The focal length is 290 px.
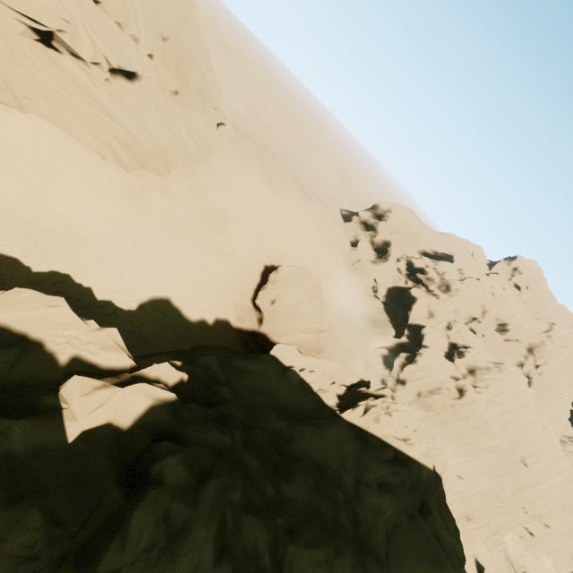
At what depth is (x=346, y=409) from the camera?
17219mm

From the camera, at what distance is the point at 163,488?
17.5ft

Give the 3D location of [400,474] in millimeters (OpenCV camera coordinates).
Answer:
(5600, 9201, 14055)

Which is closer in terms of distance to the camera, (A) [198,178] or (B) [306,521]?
(B) [306,521]

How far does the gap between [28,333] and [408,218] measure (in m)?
84.0

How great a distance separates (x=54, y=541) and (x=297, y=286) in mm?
25673

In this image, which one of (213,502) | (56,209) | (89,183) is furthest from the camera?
(89,183)

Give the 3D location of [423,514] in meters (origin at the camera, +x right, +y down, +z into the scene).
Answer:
(6.95, 11.59, 14.58)

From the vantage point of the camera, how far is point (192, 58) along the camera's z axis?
92.3ft

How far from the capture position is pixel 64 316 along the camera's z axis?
6816 millimetres

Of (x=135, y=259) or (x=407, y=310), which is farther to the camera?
(x=407, y=310)

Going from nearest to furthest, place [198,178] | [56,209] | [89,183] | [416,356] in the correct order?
[56,209] → [89,183] → [198,178] → [416,356]

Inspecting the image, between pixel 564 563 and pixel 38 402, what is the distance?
78.7 metres

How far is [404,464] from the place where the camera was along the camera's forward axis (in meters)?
14.6

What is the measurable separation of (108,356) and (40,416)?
258 centimetres

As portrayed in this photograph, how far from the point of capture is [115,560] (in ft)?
13.9

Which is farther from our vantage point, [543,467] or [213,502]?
[543,467]

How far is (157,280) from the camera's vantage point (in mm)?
22609

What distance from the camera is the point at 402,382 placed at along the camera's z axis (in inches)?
1458

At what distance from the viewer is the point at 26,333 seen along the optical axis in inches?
251

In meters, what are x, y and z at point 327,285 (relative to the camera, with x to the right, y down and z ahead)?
(6.28, -0.21, 44.19)

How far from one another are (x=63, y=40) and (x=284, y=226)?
87.6ft

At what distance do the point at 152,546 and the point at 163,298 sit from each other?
19599 mm
